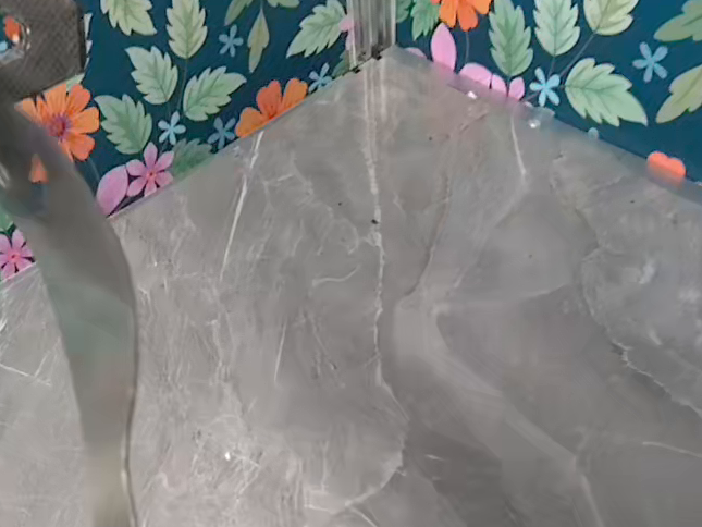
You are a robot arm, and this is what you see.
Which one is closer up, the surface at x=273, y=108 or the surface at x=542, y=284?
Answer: The surface at x=542, y=284
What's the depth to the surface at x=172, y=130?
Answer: 0.817 m
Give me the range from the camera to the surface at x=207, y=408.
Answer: 0.545 m
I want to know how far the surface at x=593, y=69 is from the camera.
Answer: 0.739 m
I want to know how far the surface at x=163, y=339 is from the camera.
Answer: 0.599 m
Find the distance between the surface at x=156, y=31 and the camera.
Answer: 0.755 m
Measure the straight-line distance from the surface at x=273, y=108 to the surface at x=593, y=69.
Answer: 0.325 m
